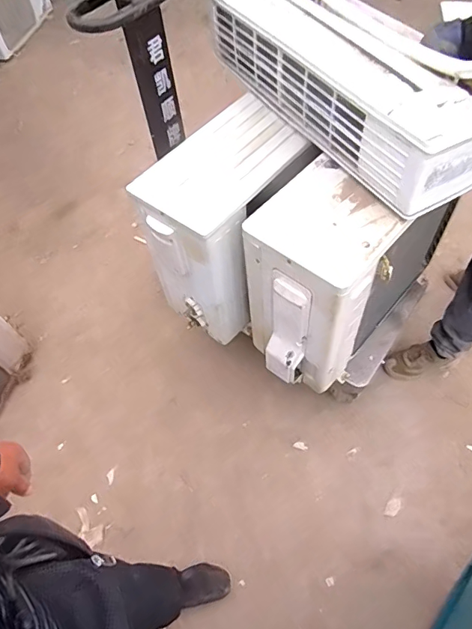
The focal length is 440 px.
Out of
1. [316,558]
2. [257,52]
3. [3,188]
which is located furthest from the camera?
[3,188]

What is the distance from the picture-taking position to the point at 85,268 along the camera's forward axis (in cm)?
197.7

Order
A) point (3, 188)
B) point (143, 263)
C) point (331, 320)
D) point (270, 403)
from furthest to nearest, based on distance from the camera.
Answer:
point (3, 188) → point (143, 263) → point (270, 403) → point (331, 320)

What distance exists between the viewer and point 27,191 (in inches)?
92.90

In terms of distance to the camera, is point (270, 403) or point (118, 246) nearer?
point (270, 403)

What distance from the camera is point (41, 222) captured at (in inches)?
85.48

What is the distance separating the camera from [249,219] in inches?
38.29

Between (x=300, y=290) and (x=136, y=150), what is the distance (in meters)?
1.87

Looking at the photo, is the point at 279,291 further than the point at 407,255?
No

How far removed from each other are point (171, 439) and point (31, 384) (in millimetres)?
585

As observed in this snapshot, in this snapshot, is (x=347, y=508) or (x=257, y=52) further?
(x=347, y=508)

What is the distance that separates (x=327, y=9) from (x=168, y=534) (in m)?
1.60

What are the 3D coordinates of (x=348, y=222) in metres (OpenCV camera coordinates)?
(0.243, -0.199, 0.945)

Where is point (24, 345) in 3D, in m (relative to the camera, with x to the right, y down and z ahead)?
(-0.777, 0.115, 1.634)

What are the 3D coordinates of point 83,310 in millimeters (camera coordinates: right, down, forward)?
(-637, -17, 1856)

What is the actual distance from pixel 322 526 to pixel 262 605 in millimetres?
281

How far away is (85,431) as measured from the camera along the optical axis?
1547 millimetres

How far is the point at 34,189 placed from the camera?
2.34 metres

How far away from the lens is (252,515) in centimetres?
140.8

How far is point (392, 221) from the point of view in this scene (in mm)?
924

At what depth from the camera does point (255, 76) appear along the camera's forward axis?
119.7cm

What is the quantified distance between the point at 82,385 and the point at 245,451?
0.66 meters

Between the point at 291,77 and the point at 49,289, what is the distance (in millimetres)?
1372
